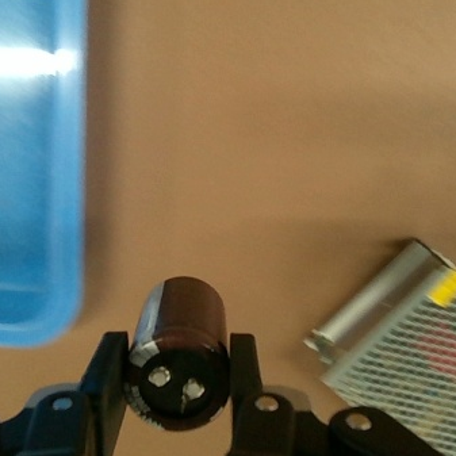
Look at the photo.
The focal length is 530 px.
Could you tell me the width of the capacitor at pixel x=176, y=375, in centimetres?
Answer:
2.7 cm
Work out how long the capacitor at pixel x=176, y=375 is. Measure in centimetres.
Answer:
4.8 cm
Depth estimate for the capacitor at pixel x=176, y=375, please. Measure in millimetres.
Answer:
146 mm
